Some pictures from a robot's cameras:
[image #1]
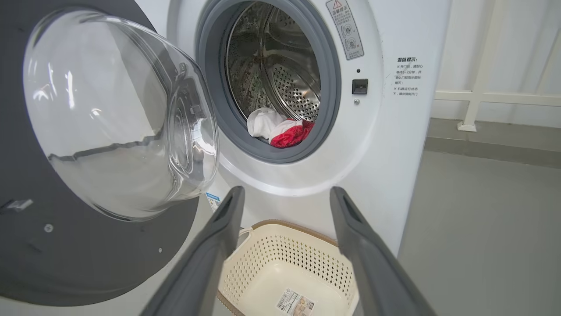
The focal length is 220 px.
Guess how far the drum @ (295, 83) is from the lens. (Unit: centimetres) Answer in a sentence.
That's 77.1 cm.
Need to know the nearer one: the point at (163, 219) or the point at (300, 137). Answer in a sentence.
That's the point at (163, 219).
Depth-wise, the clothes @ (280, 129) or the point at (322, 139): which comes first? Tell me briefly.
Looks like the point at (322, 139).
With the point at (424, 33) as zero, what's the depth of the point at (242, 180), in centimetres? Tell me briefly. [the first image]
About 34.1 cm further away.
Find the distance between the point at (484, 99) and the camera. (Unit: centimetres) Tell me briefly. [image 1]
Depth: 92.5 cm.
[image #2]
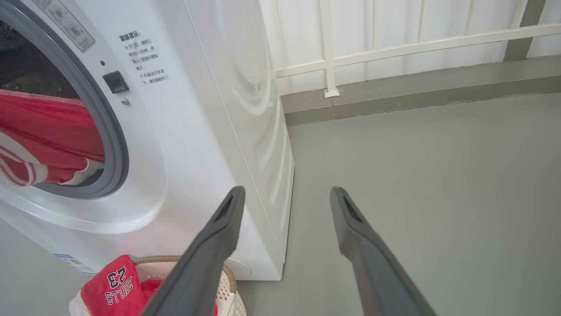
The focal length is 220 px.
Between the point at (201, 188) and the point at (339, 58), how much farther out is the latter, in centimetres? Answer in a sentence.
The point at (339, 58) is farther by 71.6 cm.
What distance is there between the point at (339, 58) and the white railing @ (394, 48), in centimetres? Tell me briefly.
Approximately 24.8 cm.
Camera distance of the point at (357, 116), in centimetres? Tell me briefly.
104.5 cm or so.
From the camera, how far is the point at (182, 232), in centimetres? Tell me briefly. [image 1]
39.6 cm, roughly.
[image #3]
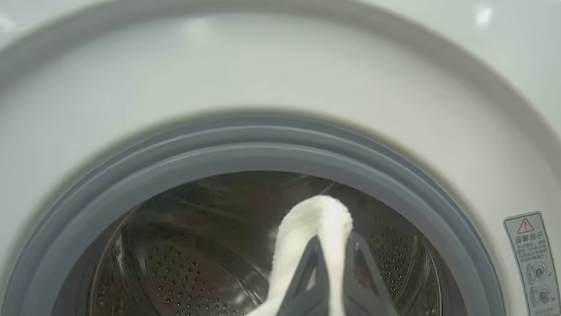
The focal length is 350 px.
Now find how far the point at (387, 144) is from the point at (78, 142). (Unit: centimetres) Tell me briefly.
Straight line: 16.8 cm.
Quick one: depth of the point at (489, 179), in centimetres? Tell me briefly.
18.8 cm.
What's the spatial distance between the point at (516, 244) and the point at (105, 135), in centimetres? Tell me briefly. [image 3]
roughly 24.5 cm
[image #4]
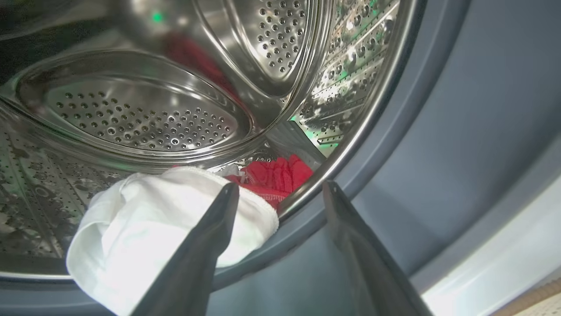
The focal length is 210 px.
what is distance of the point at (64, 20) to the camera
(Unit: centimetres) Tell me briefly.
Depth: 24.1 cm.
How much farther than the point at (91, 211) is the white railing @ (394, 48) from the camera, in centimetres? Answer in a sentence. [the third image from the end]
The white railing @ (394, 48) is 55.7 cm farther back.
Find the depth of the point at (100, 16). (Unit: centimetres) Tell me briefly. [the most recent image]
About 25.7 cm.
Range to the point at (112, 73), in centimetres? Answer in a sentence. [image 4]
Its depth is about 31.2 cm.
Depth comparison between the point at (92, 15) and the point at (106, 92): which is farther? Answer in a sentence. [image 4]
It's the point at (106, 92).
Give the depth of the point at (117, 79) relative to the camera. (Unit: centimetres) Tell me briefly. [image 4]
Approximately 31.8 cm.
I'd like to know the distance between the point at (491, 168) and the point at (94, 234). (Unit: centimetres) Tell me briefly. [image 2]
Close to 104.1 cm.
